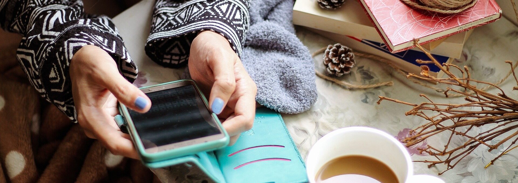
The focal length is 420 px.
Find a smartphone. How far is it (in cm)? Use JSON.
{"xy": [174, 123], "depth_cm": 37.2}
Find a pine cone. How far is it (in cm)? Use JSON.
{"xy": [338, 59], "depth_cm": 47.8}
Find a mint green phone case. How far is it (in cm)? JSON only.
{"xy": [173, 152], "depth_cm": 33.5}
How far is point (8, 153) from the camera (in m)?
0.512
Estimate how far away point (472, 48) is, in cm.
49.2
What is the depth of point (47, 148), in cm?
54.1
